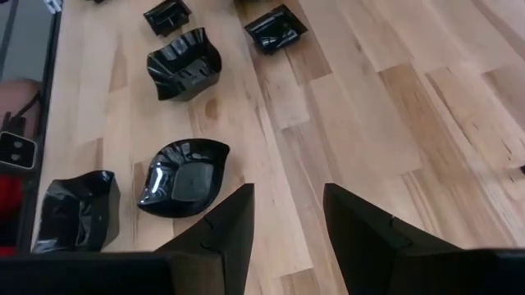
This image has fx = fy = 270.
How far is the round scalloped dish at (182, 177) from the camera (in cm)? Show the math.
True size ≈ 8.4 cm
Edges: (171, 217), (197, 139)
Apparent size = sqrt((197 - 171)^2 + (217 - 139)^2) = 82 px
Distance from the camera = focal length * true size / apparent size = 270 * 8.4 / 82 = 27.7 cm
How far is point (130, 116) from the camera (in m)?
0.357
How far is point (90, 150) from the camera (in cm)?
35.1
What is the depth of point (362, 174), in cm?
26.0
